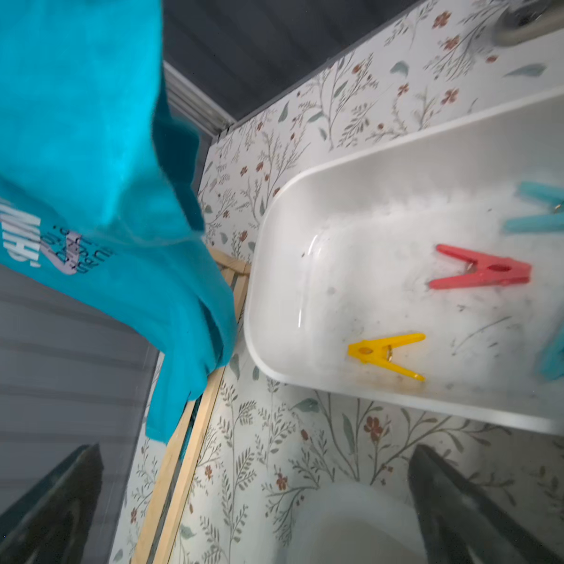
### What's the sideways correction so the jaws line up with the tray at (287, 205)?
It comes to 3.3 cm to the right.

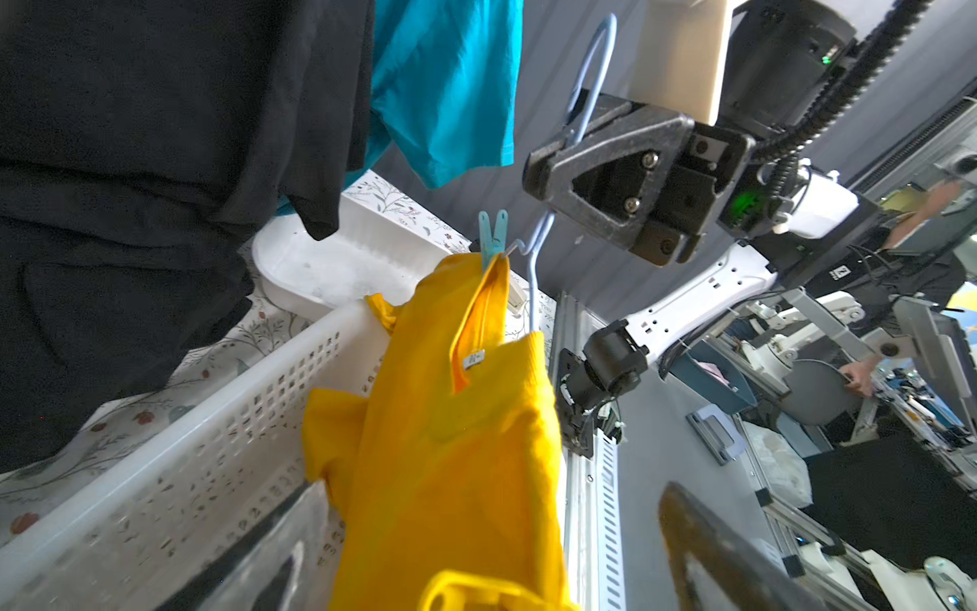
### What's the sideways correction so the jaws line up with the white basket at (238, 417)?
It comes to 17.2 cm to the left.

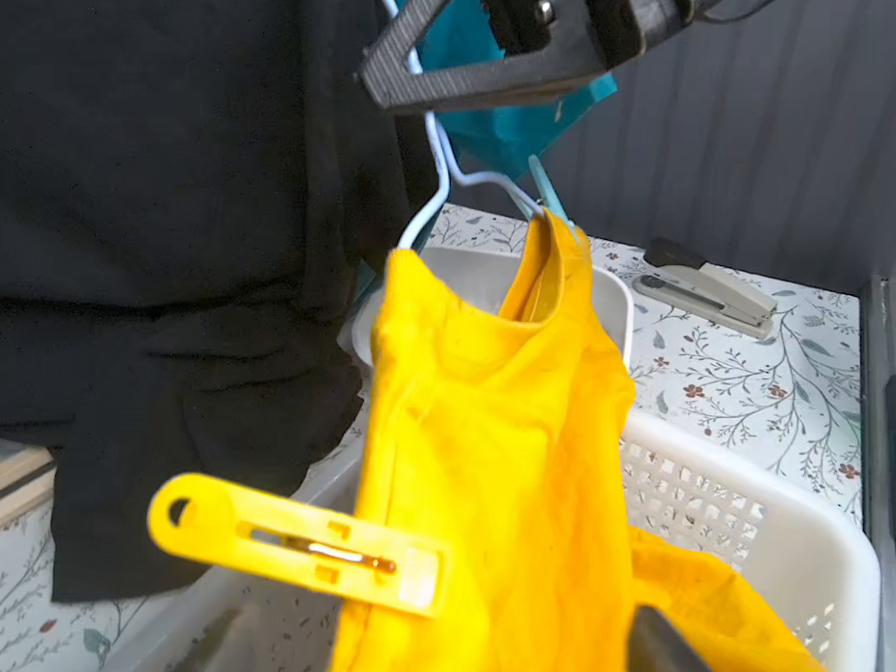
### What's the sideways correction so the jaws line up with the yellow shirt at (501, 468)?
It comes to 2.1 cm to the right.

